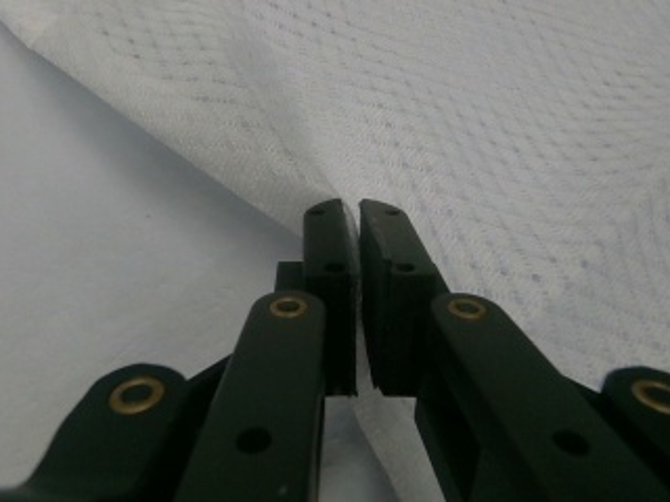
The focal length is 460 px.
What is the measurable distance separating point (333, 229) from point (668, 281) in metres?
0.100

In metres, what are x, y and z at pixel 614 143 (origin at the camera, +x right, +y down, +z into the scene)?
(0.091, -0.035, 0.150)

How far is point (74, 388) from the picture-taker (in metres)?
0.111

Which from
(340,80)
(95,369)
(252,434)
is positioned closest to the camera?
(252,434)

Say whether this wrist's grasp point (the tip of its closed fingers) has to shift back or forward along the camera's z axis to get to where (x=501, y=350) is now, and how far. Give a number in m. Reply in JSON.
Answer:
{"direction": "back", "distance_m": 0.046}

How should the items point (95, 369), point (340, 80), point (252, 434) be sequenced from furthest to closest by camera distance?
point (340, 80) > point (95, 369) > point (252, 434)

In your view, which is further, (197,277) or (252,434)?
(197,277)

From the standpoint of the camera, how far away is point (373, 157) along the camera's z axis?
0.138 metres

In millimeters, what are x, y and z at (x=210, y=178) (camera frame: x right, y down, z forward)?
(-36, -21, 131)

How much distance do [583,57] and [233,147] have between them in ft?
0.429

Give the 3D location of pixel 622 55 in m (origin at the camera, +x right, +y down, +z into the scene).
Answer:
(0.104, -0.071, 0.166)

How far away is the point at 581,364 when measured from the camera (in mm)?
103

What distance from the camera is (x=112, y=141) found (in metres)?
0.141

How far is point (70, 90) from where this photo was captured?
14.7 centimetres

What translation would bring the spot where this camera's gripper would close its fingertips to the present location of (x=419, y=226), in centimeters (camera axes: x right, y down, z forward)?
(1.6, -0.8, 1.1)

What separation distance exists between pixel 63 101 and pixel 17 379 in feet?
0.293

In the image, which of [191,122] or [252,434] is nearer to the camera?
[252,434]

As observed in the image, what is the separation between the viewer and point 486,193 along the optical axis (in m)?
0.139

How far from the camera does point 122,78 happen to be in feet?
0.443

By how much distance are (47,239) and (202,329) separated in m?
0.054

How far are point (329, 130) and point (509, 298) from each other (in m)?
0.072

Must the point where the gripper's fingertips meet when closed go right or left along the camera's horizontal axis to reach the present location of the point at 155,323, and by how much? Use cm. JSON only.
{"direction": "left", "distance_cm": 5.3}

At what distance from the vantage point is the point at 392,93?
15.3cm

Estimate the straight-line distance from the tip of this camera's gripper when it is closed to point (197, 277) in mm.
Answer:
46

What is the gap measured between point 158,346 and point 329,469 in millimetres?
53

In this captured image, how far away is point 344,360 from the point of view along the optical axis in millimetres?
86
